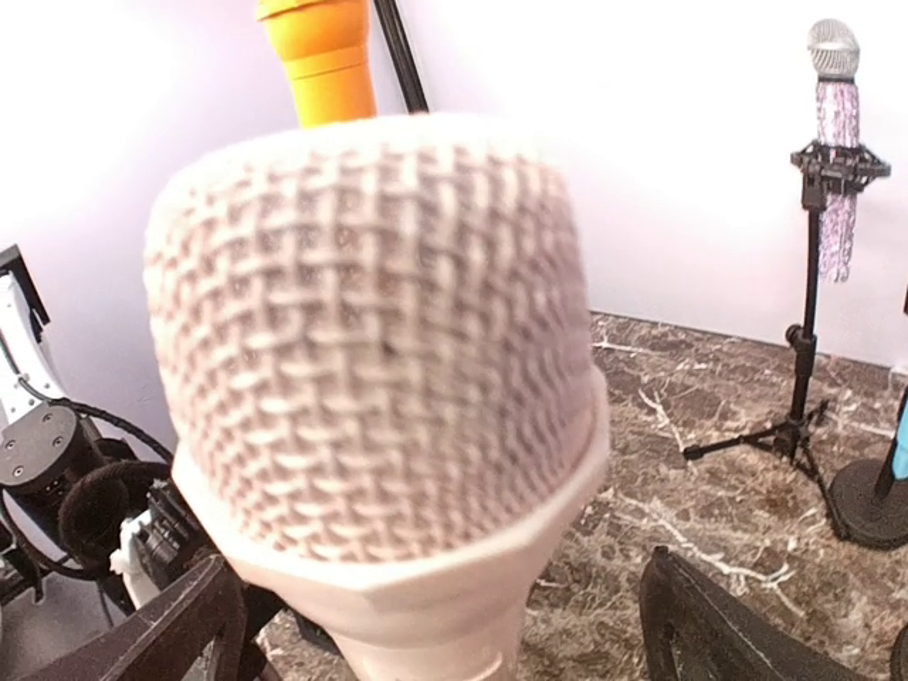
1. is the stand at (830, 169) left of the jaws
no
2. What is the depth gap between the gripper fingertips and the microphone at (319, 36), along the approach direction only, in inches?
~5.1 inches
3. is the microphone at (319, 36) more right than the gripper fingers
no
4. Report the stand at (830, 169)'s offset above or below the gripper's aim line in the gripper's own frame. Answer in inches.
up by 3.5 inches
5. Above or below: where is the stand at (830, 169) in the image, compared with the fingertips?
above
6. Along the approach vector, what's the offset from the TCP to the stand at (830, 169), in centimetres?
~23.1 centimetres
